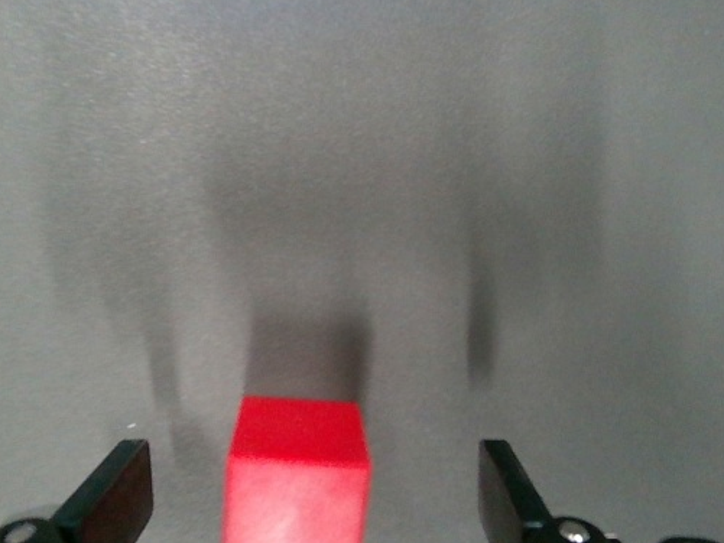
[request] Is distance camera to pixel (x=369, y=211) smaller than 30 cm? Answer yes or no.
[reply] Yes.
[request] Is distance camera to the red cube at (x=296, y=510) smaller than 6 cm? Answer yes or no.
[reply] No.
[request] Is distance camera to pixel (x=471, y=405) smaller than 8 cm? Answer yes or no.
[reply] No.
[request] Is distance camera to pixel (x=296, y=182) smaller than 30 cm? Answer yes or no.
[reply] Yes.
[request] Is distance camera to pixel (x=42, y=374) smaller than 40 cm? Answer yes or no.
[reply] Yes.
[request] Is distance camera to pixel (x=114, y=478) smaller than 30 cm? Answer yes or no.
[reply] Yes.
